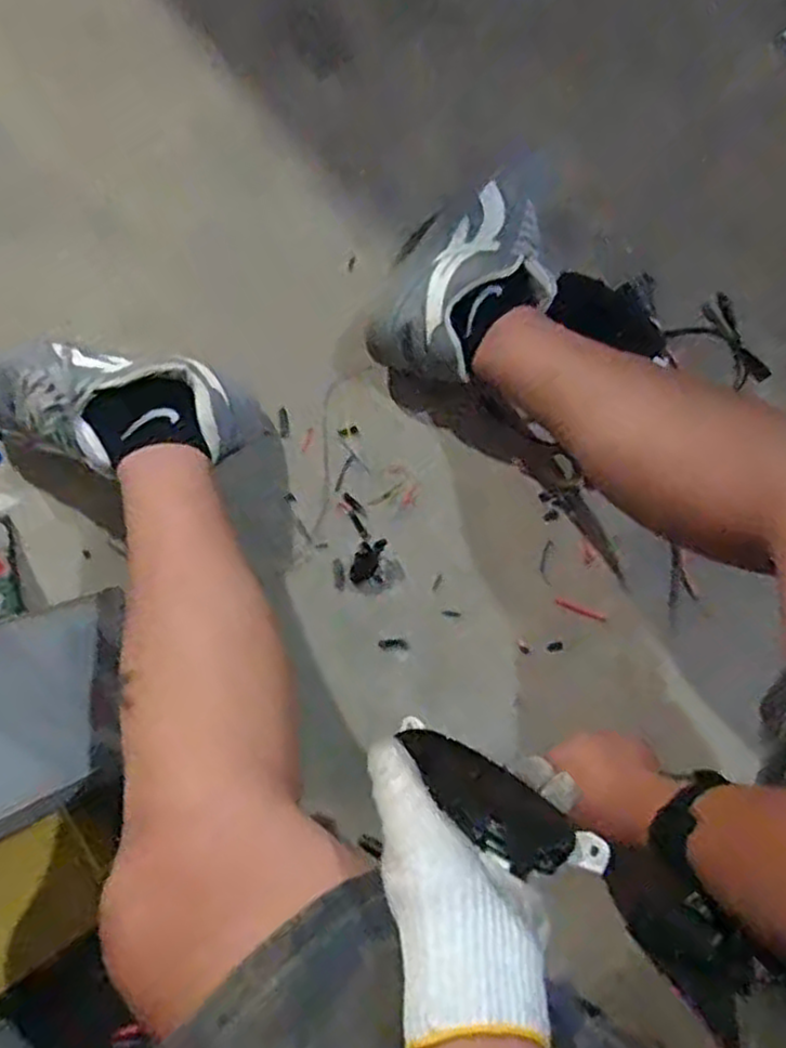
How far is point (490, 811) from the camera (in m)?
0.451
